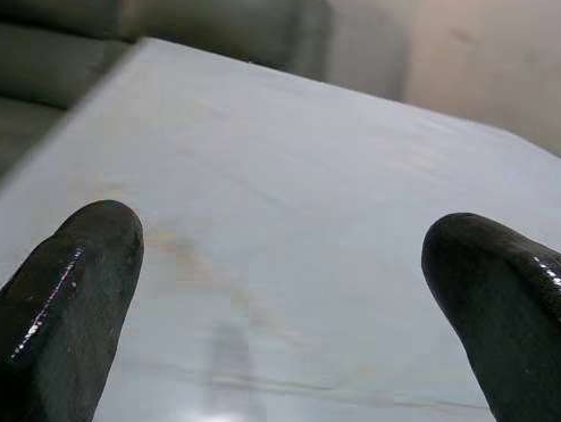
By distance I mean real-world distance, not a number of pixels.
Measured point to point, the spot at (384, 391) and the spot at (463, 332) are 122 mm apart.
Measured point to point, the spot at (182, 54) and the spot at (176, 213) are 526 mm apart.
Measured point to point, the spot at (466, 230) and the spot at (328, 261) are 201 mm apart.
By my estimate, the spot at (309, 271) is 274 mm from the camera.
The camera sees the spot at (176, 213) at a depth of 286 mm.
The distance between the camera and the spot at (466, 230) comes out to 92 mm.
